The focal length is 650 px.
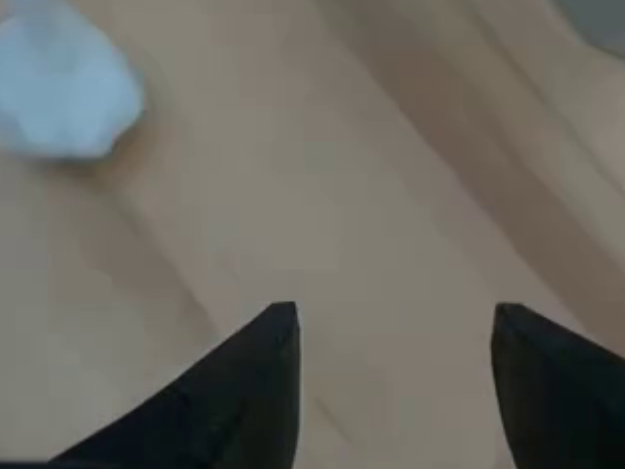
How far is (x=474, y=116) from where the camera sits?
0.26 metres

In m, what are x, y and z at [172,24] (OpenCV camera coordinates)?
(-0.057, -0.086, 0.268)

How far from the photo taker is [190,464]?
59 mm

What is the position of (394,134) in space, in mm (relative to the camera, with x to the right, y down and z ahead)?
(33, -40, 261)

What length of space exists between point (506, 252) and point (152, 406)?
20.7 centimetres

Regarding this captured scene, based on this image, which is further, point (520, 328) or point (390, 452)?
point (390, 452)

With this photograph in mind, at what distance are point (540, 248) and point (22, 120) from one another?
19.6cm

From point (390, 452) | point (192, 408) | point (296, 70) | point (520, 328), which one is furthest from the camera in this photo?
point (296, 70)

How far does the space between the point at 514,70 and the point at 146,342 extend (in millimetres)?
183

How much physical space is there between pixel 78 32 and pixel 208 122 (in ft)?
0.19

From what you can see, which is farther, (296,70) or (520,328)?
(296,70)

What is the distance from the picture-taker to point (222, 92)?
264 millimetres

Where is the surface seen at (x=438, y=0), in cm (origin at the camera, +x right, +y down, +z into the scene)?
(5.3, -9.8, 26.9)

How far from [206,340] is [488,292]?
110 millimetres

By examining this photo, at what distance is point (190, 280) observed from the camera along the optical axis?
254 mm

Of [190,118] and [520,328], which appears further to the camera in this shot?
[190,118]

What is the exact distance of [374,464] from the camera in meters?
0.24

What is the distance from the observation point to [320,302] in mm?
252

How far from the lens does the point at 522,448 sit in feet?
0.30

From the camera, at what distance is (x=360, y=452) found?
24.5cm

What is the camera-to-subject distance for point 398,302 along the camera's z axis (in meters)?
0.25

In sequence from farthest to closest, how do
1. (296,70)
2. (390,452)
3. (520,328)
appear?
(296,70)
(390,452)
(520,328)

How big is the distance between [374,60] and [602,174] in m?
0.10
